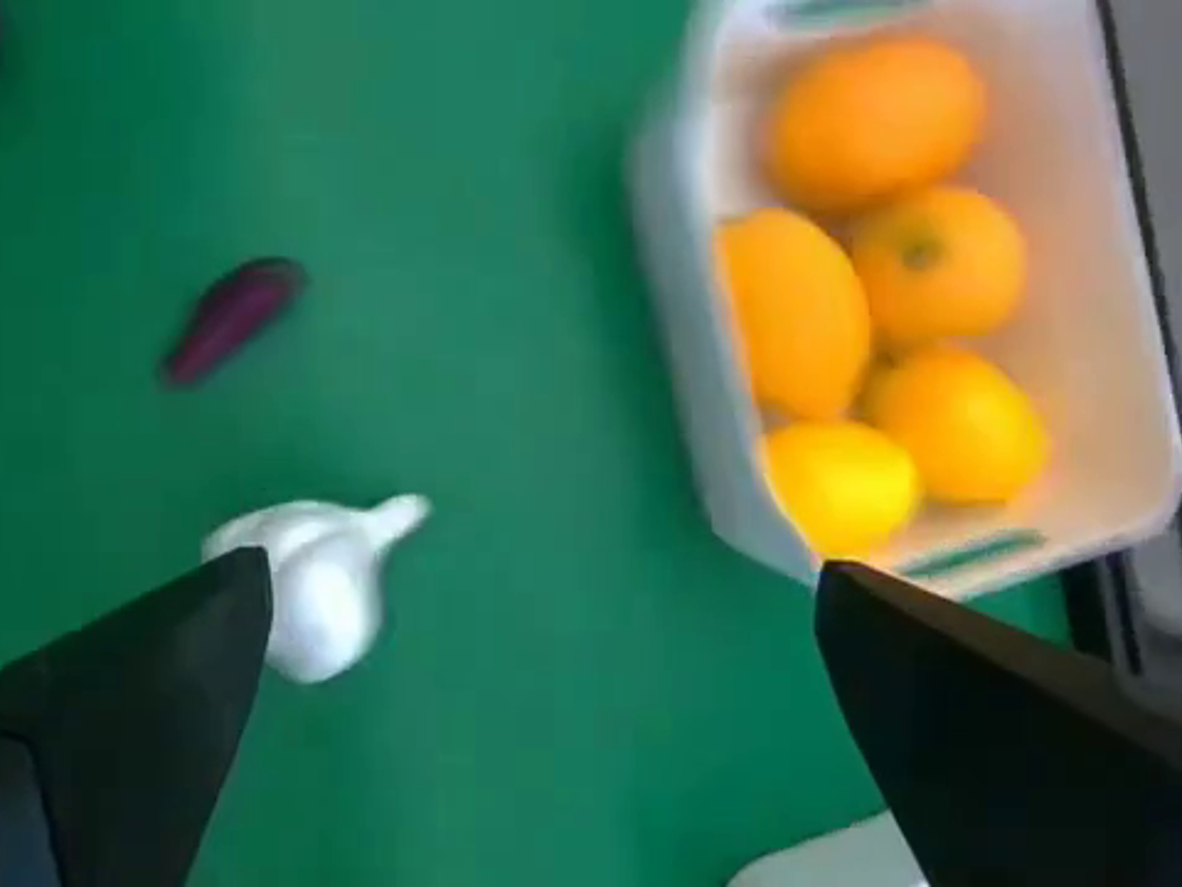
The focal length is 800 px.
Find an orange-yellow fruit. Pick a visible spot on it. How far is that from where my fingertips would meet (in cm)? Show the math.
Where the fingertips would meet: pixel (556, 583), depth ≈ 10.9 cm
Orange-yellow fruit: pixel (801, 311), depth ≈ 26.4 cm
Forward = object depth - fingertip depth = 26.4 - 10.9 = 15.5 cm
Right of the fingertips ≈ 9.6 cm
Down from the fingertips ≈ -6.3 cm
Total distance = sqrt(forward^2 + right^2 + down^2) = sqrt(15.5^2 + 9.6^2 + (-6.3)^2) = 19.3 cm
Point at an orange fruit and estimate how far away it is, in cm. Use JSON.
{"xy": [872, 131], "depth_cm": 27.1}
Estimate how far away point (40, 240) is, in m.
0.267
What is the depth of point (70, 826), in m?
0.062
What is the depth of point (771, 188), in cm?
30.1
